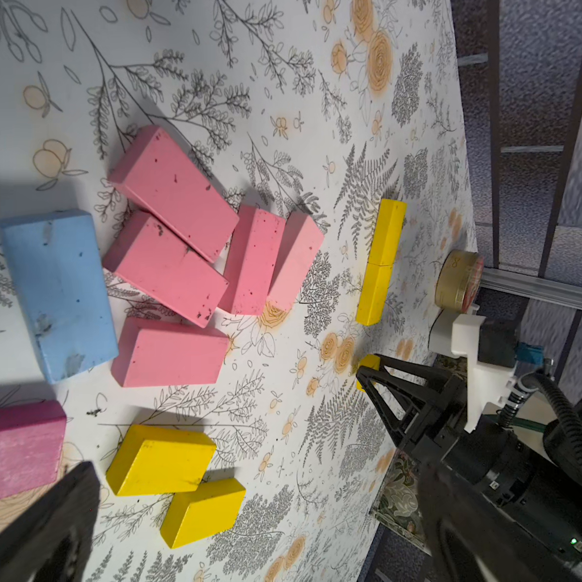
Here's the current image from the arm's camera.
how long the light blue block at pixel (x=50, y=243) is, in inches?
I'd guess 2.4 in.
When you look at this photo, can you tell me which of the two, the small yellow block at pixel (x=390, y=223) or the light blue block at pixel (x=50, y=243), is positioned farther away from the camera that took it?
It's the small yellow block.
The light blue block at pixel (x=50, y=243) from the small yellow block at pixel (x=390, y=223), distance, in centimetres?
roughly 28.7 cm
